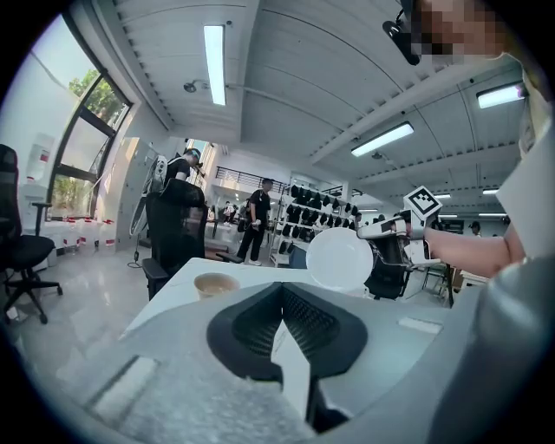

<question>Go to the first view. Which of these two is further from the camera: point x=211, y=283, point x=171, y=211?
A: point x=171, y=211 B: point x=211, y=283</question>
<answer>A</answer>
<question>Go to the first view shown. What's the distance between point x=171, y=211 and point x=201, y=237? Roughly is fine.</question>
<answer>1ft</answer>
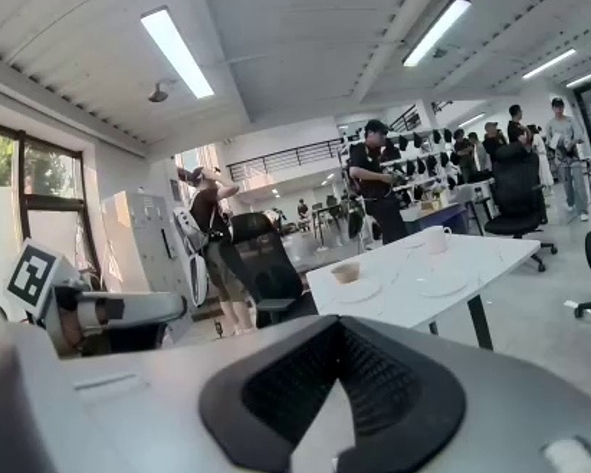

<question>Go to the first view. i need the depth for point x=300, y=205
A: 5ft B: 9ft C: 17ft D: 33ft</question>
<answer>B</answer>
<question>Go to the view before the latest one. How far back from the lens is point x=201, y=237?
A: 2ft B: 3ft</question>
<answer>B</answer>
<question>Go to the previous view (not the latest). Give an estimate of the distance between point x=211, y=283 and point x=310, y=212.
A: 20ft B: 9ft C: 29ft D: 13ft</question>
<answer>B</answer>
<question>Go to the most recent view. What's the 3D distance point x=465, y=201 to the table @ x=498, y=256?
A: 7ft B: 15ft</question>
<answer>A</answer>
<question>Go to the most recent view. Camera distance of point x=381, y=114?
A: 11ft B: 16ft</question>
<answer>B</answer>
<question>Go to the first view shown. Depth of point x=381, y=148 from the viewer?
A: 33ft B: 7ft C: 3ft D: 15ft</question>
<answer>B</answer>
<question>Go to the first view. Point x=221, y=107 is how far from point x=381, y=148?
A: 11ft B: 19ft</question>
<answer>A</answer>
